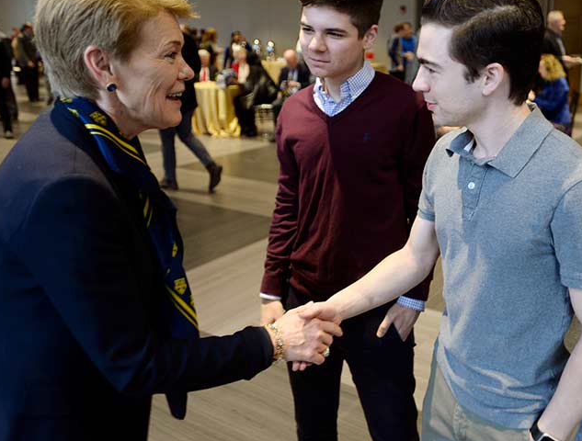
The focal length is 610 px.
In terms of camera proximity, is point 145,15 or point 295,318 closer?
point 145,15

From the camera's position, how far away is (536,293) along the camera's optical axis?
1096mm

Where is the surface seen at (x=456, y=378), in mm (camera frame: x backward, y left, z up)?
(-1244, -334, -320)

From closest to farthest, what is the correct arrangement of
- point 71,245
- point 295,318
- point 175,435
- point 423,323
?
1. point 71,245
2. point 295,318
3. point 175,435
4. point 423,323

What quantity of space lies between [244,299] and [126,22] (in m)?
2.73

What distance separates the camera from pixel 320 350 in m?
1.35

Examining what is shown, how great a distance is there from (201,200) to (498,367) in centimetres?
480

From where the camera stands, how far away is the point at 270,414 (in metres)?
2.58

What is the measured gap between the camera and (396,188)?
158cm

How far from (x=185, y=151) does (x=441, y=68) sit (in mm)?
7515

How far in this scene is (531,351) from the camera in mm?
1126

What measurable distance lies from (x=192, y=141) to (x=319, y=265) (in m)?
4.55

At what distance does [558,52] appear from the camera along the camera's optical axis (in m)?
6.77

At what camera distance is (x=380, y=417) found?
1.60 metres

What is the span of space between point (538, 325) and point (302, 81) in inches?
333

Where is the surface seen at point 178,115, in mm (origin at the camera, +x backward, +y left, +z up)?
(-1243, 227, 213)

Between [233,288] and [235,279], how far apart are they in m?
0.13

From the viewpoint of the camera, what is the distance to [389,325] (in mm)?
1558

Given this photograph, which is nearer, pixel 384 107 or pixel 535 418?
pixel 535 418

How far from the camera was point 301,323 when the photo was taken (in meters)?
1.34

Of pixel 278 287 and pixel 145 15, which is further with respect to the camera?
pixel 278 287

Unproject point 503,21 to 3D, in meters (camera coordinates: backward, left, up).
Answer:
(-1.03, -0.36, 0.34)

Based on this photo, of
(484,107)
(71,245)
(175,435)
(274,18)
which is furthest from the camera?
(274,18)
